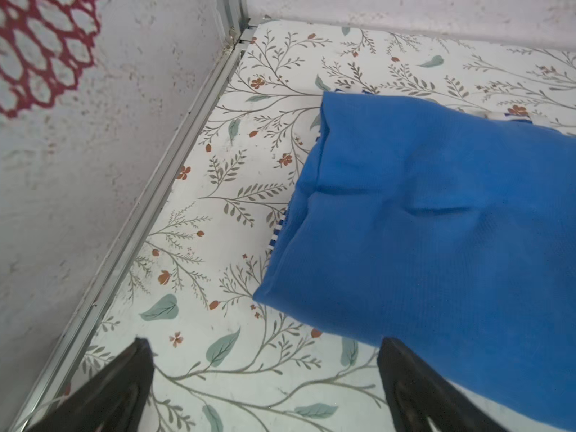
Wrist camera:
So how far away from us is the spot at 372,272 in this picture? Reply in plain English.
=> The distance between the lens and the spot at 372,272 is 5 inches.
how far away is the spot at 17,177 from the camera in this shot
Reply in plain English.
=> The spot at 17,177 is at a depth of 7 inches.
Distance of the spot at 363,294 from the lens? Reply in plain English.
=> The spot at 363,294 is at a depth of 5 inches.
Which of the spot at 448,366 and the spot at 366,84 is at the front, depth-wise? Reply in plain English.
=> Checking the spot at 448,366 against the spot at 366,84, the one with less depth is the spot at 448,366.
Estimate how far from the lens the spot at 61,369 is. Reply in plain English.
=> Along the camera's viewing axis, the spot at 61,369 is 8 inches out.
